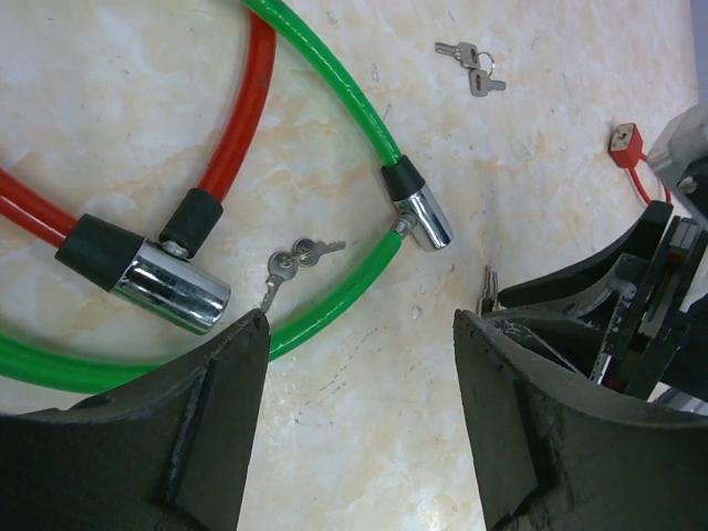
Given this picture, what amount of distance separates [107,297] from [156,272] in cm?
2.9

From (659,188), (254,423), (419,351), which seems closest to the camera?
(254,423)

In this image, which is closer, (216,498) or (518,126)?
(216,498)

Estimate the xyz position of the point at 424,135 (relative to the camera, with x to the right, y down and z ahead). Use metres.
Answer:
(0.042, -0.084, 0.278)

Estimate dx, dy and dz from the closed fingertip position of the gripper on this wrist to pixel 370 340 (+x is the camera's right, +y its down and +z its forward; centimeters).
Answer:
(0.5, 2.3, 9.7)

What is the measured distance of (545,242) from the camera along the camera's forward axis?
1.170 feet

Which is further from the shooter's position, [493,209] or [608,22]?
[608,22]

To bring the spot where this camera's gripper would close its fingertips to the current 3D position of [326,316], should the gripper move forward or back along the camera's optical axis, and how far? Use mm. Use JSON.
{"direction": "forward", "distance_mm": 67}

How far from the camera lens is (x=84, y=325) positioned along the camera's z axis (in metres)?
0.17

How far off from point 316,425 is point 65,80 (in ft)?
0.62

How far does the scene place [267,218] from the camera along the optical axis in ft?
0.69

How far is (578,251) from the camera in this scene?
388 millimetres

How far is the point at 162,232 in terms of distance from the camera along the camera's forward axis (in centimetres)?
17.1

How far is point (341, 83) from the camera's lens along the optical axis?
0.718 ft

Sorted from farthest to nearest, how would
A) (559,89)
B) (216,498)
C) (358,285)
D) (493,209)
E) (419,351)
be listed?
(559,89), (493,209), (419,351), (358,285), (216,498)

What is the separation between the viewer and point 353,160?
24.4 centimetres

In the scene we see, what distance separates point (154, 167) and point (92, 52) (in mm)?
49

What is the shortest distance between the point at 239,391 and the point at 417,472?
0.19m

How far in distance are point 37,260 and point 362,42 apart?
0.655 feet

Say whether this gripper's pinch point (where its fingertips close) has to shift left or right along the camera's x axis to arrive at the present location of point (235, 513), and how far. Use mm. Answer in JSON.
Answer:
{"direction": "left", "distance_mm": 34}

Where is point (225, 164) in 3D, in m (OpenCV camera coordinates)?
(-0.059, -0.045, 0.190)

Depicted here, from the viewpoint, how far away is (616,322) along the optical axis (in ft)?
0.64

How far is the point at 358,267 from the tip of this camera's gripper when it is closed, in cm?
8.7

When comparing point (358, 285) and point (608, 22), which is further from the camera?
point (608, 22)

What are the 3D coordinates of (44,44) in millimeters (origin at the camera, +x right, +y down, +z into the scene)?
(-119, -83, 161)

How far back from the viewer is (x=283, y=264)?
0.702 ft

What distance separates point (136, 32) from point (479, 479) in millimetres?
211
